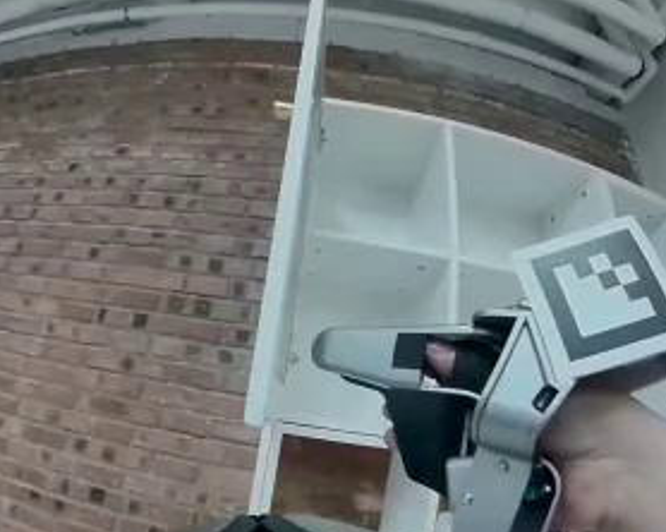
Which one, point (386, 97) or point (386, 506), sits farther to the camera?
point (386, 97)

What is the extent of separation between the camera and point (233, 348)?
2.769 feet

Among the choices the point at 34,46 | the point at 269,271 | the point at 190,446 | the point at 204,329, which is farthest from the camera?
the point at 34,46

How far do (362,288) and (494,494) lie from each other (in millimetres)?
711

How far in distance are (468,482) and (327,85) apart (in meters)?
1.302

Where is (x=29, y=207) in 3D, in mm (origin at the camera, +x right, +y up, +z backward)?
(-934, 236, -908)

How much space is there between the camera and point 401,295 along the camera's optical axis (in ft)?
2.799

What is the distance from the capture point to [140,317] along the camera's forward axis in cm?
83.4

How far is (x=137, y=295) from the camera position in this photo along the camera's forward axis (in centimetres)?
85.5

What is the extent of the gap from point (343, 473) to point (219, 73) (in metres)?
1.323

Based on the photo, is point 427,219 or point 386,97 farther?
point 386,97

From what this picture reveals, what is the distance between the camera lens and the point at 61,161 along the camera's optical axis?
0.985m

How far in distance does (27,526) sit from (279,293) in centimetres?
101.1

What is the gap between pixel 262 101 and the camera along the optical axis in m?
1.167

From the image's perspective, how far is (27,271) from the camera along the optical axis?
0.828 meters

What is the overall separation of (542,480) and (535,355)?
0.057 meters

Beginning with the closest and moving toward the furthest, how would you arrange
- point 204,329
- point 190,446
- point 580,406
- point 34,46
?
1. point 580,406
2. point 190,446
3. point 204,329
4. point 34,46

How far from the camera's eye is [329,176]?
38.41 inches

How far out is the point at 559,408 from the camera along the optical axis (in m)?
0.136

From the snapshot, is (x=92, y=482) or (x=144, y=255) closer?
(x=92, y=482)

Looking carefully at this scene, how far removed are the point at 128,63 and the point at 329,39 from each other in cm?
75.7

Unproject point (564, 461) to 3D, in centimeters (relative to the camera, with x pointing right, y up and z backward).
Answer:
(10.6, -7.9, -13.7)

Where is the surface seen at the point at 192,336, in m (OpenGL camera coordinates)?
(-0.346, -0.170, -0.838)
